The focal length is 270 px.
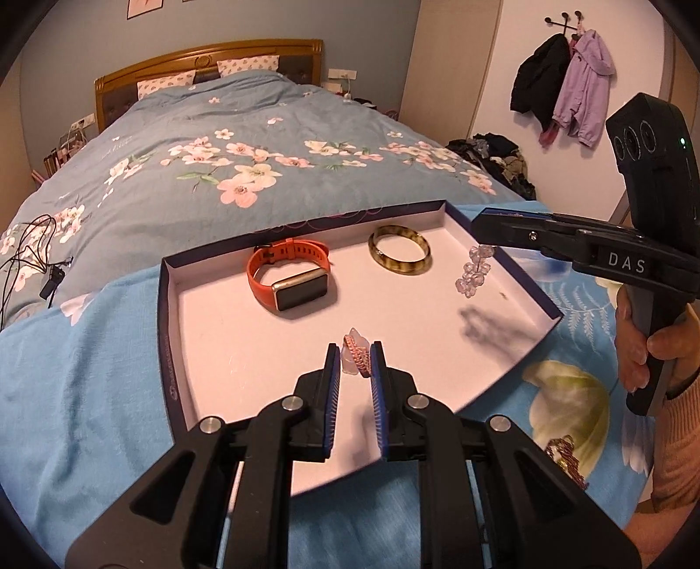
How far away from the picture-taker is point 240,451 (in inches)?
2.51

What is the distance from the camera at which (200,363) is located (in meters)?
0.156

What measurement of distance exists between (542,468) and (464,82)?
224.0cm

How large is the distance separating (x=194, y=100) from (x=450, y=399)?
1.743 metres

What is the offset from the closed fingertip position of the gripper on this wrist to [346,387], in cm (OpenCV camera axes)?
(-0.4, 3.2, 3.2)

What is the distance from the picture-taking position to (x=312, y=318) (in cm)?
19.5

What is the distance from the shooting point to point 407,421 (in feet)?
0.240

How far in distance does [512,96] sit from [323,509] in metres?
1.895

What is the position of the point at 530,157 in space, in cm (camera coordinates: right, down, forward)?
(110.7, -77.5, 128.1)

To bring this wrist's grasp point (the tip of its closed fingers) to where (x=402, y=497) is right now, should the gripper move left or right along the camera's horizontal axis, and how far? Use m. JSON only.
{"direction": "right", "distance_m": 0.029}

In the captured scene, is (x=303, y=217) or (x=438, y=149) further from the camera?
(x=438, y=149)

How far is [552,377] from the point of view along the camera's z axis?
0.586ft

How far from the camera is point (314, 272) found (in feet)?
0.629

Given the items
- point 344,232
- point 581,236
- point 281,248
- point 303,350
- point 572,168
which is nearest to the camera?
point 581,236

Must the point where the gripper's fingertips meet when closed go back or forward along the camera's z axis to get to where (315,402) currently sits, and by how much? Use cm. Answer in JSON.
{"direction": "back", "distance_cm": 5.0}

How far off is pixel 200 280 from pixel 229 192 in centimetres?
25.4

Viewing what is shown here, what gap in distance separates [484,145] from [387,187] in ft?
4.199

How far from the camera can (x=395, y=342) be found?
0.190 m

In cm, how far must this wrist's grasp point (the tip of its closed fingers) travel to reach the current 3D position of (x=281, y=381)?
6.0

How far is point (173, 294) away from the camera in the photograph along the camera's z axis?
0.595 ft

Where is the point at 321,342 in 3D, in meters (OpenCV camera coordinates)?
(-0.022, 0.042, 0.182)

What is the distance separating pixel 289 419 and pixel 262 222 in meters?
0.358

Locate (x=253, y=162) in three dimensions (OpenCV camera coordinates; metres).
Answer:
(-0.204, -0.243, 0.485)

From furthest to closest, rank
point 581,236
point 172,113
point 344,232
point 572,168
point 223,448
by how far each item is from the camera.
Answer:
point 572,168 > point 172,113 > point 344,232 > point 581,236 > point 223,448

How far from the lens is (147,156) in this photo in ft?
1.530

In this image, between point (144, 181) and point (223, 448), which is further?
point (144, 181)

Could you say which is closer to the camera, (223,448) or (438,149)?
(223,448)
